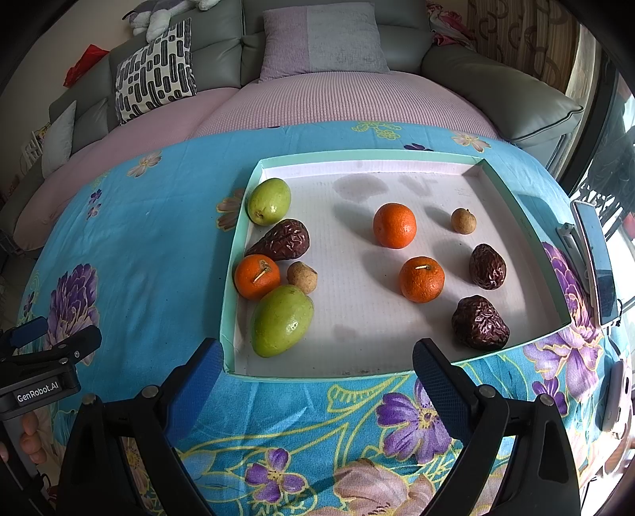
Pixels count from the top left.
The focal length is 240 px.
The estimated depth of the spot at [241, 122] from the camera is 41.8 centimetres.
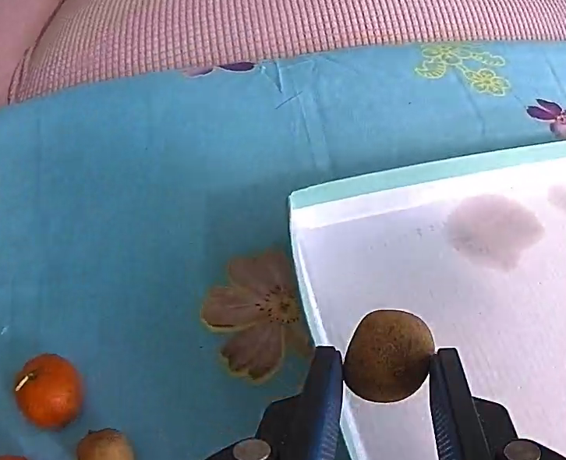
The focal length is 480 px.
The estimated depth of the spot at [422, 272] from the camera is 24.1 centimetres.
